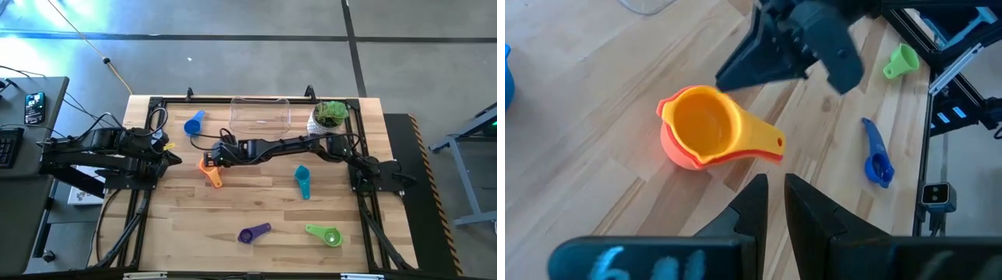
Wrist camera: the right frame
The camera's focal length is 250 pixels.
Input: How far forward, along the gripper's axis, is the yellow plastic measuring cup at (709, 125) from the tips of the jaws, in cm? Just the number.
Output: 17.1
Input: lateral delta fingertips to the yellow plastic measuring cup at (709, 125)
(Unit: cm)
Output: 6.2 to the left
